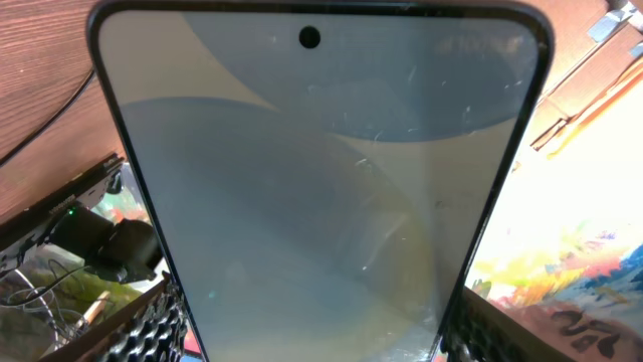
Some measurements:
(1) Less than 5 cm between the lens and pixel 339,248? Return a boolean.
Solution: false
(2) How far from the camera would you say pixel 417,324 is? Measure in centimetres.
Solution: ~8.8 cm
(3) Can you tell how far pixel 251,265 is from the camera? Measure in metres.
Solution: ~0.081 m
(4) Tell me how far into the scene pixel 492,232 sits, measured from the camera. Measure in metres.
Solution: ~1.048 m
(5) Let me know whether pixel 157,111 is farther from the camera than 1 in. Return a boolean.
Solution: true
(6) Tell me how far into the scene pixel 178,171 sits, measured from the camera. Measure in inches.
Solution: ~2.7 in
